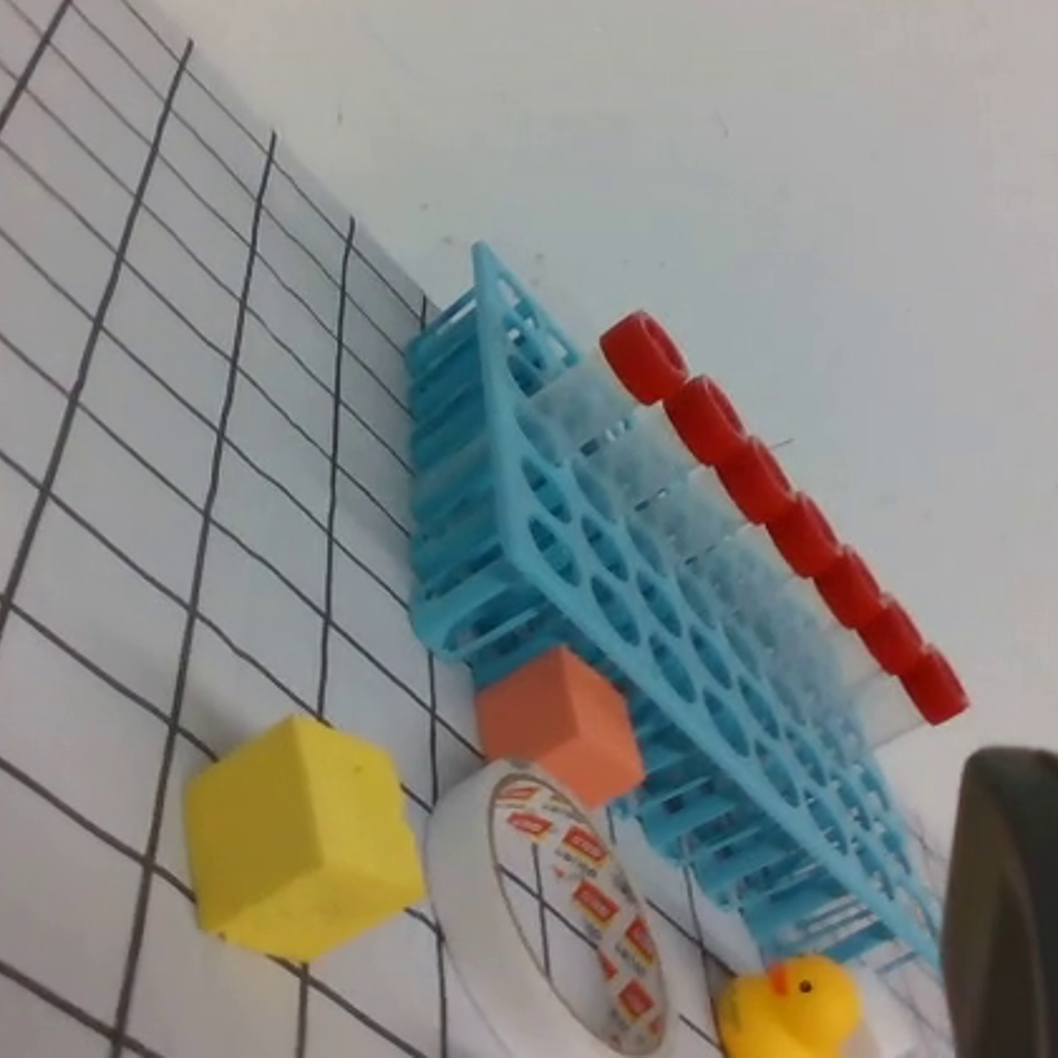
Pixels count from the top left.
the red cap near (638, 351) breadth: 3 cm
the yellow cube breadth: 4 cm
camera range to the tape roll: 44 cm
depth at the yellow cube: 30 cm
